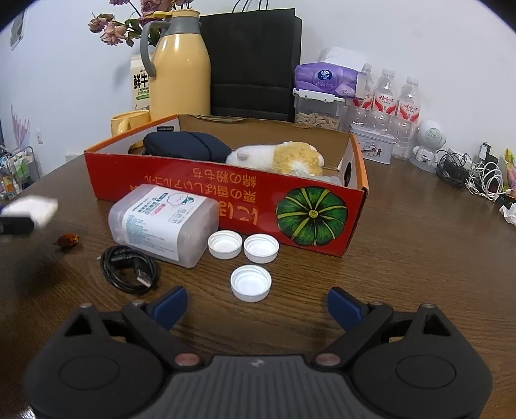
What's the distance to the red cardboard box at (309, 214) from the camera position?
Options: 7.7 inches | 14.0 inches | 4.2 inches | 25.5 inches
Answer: 7.7 inches
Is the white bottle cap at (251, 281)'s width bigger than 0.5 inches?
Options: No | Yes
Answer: Yes
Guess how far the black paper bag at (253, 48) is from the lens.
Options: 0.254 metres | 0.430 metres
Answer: 0.430 metres
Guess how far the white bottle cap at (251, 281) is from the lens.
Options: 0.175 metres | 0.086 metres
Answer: 0.175 metres
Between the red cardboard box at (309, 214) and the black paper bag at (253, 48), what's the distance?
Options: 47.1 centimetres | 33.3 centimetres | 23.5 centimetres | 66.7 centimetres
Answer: 47.1 centimetres
